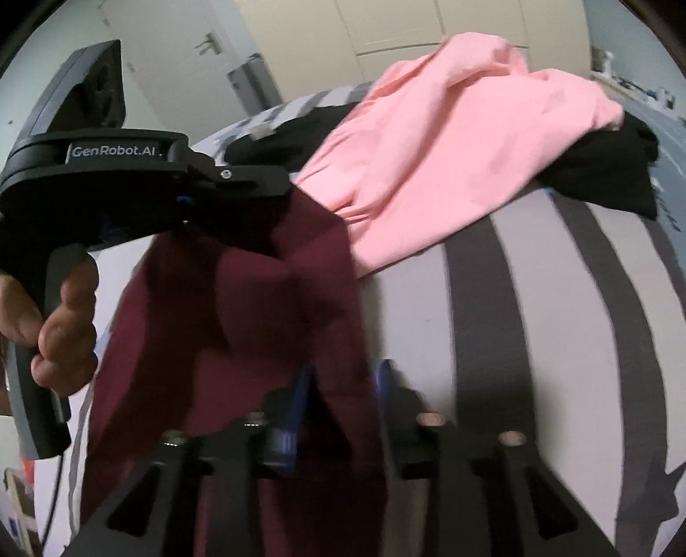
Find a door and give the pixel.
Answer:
(182, 57)

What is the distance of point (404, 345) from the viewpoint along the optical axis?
0.138 m

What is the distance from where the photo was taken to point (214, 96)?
149.8 centimetres

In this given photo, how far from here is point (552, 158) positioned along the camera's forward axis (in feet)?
0.503

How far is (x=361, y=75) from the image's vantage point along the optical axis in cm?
96.8

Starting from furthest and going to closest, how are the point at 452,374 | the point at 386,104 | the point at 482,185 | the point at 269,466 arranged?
the point at 386,104, the point at 482,185, the point at 452,374, the point at 269,466

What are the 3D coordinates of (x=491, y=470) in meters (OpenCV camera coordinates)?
(0.043, 0.053, 0.054)

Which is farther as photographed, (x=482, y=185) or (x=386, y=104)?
(x=386, y=104)

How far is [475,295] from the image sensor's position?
0.142m

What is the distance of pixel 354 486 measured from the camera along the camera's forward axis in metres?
0.089

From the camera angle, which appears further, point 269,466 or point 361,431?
point 361,431

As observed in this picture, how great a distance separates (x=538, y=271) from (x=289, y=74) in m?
1.321

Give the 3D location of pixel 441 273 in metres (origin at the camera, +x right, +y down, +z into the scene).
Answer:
(0.060, -0.003, 0.160)

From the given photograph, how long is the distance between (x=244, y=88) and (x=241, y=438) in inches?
62.76

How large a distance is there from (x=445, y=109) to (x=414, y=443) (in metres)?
0.246

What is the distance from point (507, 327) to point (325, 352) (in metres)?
0.097

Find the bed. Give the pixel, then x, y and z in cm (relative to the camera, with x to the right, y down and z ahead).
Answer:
(540, 322), at (10.7, 2.2, 11.8)

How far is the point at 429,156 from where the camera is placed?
0.196 m

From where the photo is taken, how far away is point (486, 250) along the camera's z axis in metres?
0.158
